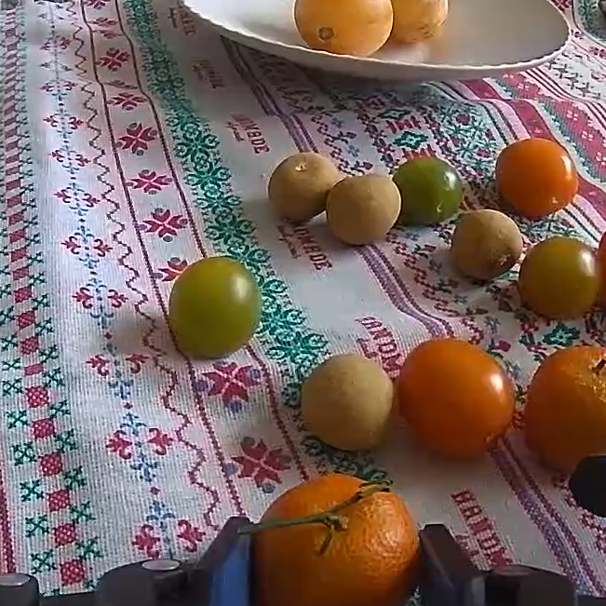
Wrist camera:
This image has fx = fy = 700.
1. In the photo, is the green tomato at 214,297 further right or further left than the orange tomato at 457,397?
left
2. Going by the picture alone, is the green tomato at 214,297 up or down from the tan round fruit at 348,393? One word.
up
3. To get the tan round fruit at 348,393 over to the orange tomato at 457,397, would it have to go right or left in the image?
right
